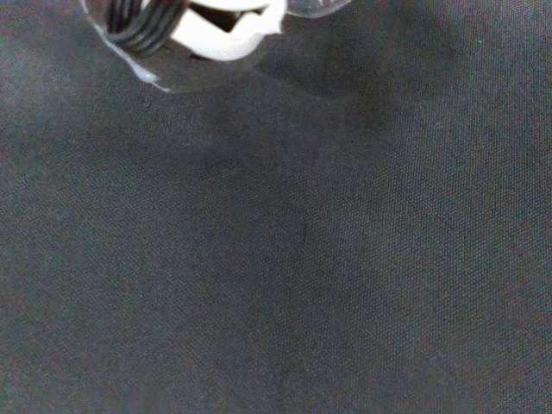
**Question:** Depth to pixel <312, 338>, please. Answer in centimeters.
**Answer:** Around 13.3cm.

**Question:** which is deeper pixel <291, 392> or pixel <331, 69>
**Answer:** Pixel <331, 69>, by depth.

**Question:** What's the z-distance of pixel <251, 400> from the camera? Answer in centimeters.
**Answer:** Looks like 12.7cm.

